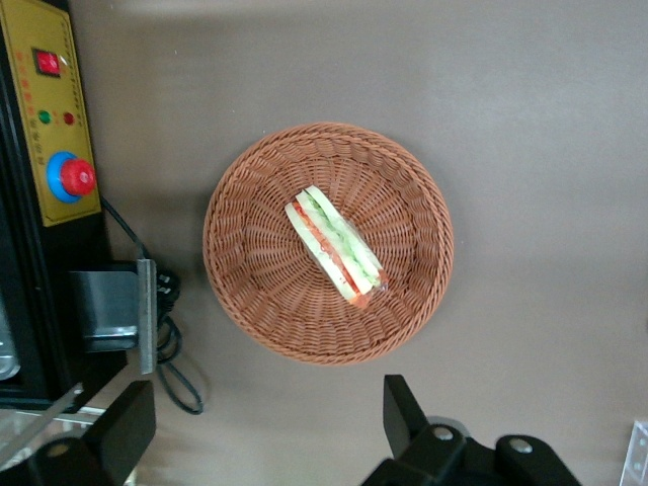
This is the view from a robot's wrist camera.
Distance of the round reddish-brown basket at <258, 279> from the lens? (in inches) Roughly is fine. I'd estimate 20 inches.
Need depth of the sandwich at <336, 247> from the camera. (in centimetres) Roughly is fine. Depth: 41 centimetres.
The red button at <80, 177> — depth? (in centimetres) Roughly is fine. Roughly 44 centimetres from the viewpoint.
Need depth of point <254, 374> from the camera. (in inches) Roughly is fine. 23 inches, roughly.
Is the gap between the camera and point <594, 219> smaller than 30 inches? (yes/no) Yes.
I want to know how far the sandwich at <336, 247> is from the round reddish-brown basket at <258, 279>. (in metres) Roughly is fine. It's about 0.15 metres.
